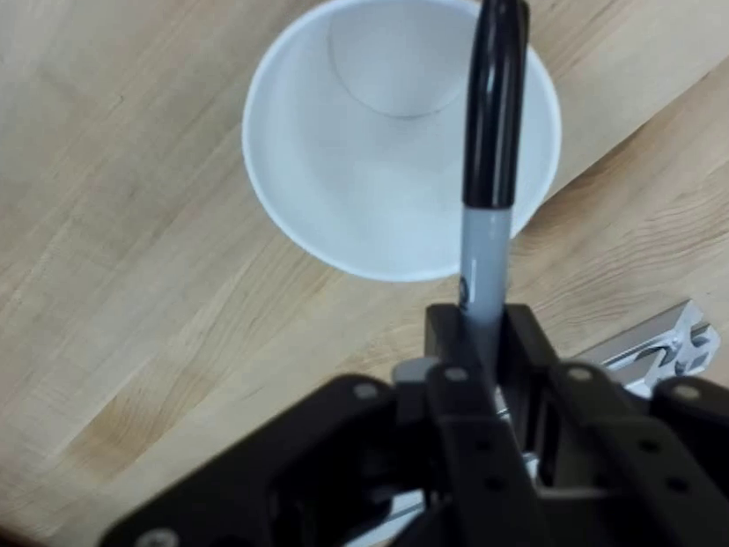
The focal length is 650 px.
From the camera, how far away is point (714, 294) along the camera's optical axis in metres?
0.34

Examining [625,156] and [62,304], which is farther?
[62,304]

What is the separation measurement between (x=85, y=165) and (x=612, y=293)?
0.28 meters

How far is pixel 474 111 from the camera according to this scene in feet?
0.48

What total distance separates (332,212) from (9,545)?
49.0 centimetres

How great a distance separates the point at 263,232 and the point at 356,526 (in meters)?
0.23

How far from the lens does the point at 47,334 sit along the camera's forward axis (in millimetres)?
388

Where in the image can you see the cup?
(370,166)

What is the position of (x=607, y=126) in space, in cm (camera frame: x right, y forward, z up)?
(10.7, 28.6, 6.5)

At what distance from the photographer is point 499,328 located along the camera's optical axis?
0.529 ft

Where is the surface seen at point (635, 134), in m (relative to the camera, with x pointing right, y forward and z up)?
(0.120, 0.287, 0.062)

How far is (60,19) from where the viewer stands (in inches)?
10.80

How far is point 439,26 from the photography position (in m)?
0.27

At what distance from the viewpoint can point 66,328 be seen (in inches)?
15.13

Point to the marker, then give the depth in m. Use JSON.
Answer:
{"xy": [493, 121], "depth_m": 0.146}

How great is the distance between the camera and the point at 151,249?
344 mm

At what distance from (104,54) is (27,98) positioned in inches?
1.82

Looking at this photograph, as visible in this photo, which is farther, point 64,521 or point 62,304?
point 64,521

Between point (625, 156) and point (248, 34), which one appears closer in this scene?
point (248, 34)
